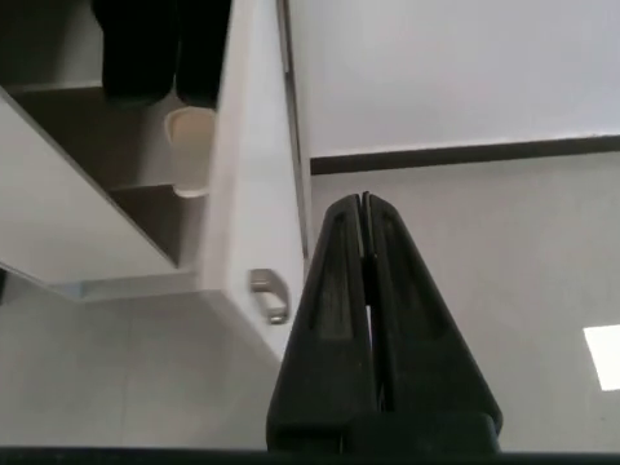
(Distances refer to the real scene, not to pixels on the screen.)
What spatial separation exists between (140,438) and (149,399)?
7.4 cm

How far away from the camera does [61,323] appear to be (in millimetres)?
965

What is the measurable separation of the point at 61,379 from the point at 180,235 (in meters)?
0.402

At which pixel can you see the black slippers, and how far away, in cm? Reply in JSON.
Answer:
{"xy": [153, 45], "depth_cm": 47.4}

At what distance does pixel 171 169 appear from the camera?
68.6 cm

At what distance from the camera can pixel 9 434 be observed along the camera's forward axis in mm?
892

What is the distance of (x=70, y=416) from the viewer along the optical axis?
902 mm

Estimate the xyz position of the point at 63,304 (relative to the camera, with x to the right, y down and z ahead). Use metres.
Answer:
(-0.555, 0.162, 0.982)

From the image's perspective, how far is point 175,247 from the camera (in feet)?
2.905

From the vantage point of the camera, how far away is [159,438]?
2.865ft

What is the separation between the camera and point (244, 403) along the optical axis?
0.879 meters

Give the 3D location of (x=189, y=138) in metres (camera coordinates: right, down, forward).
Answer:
(-0.196, -0.153, 0.700)

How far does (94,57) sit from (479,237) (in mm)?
830

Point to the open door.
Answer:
(253, 155)

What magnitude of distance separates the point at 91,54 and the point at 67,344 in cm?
68.7

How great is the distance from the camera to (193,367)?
0.914m
